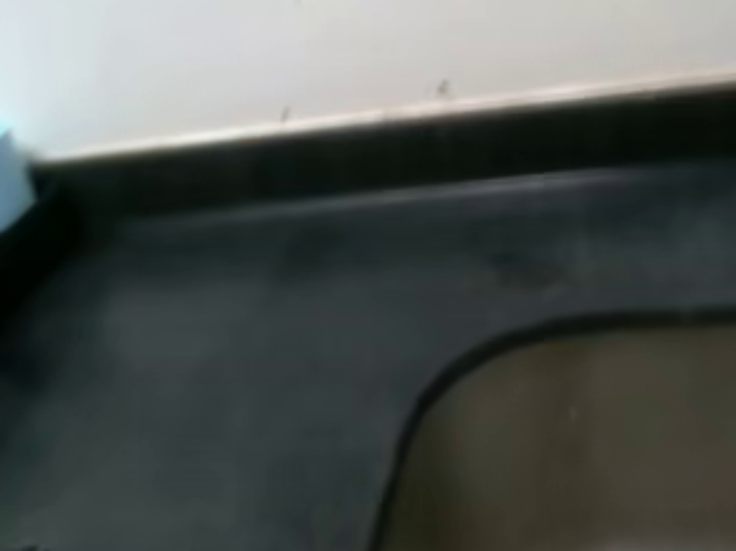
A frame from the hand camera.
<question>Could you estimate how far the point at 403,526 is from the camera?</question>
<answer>~0.309 metres</answer>
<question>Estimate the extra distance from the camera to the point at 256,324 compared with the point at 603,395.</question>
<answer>~0.066 metres</answer>
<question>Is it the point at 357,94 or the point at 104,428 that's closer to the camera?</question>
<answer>the point at 104,428</answer>
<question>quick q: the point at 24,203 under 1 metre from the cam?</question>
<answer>yes</answer>
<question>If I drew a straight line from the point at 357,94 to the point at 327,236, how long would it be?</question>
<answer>~0.089 metres</answer>
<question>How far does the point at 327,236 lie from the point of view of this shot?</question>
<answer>~0.482 metres</answer>
